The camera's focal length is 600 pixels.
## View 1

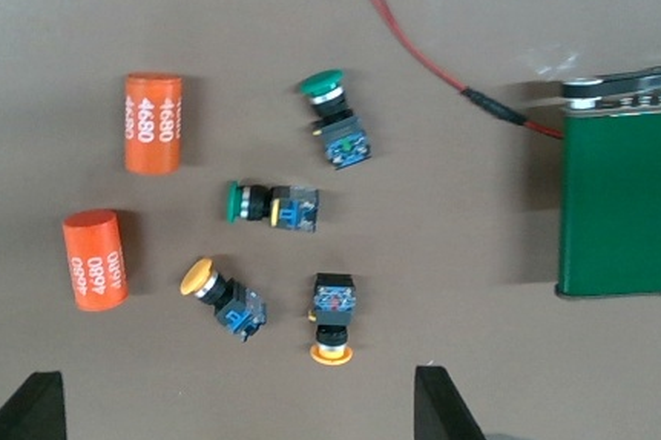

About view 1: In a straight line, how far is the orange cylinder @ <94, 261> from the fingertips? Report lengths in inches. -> 15 inches
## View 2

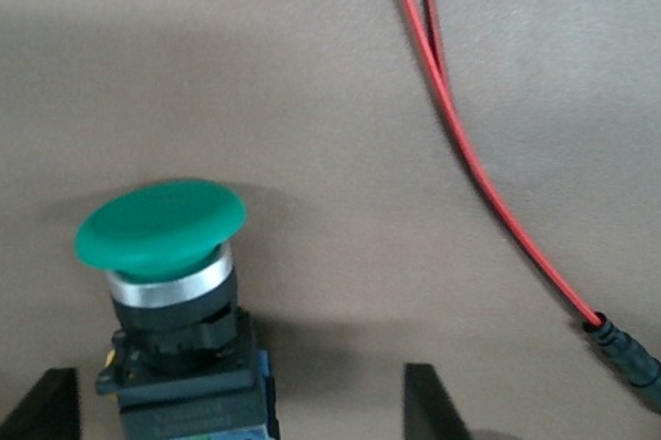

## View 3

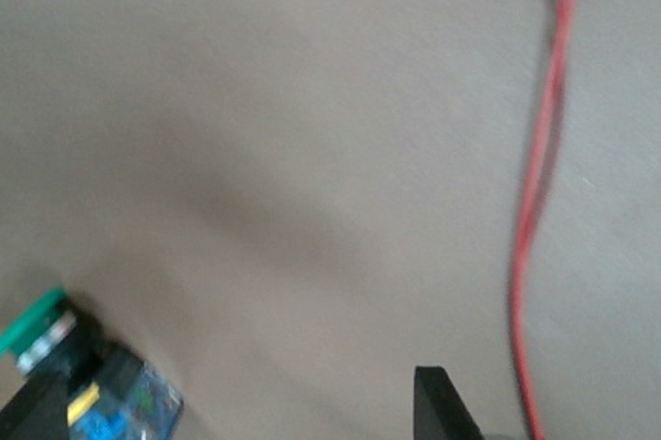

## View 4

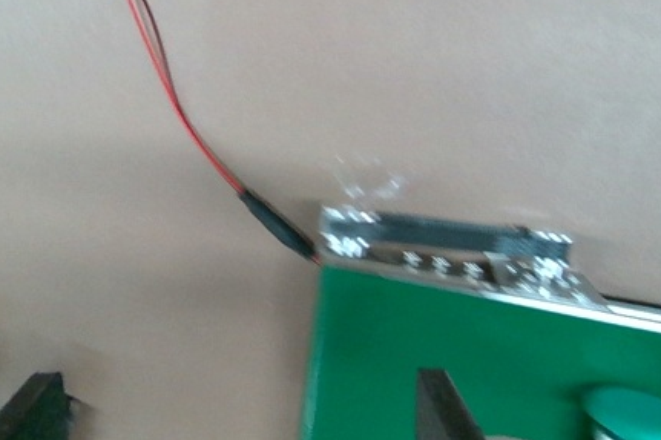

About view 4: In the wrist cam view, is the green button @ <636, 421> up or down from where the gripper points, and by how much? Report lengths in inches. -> down: 2 inches
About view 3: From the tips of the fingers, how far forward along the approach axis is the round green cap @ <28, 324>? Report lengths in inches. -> 3 inches
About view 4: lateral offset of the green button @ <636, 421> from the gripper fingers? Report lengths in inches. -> right: 6 inches
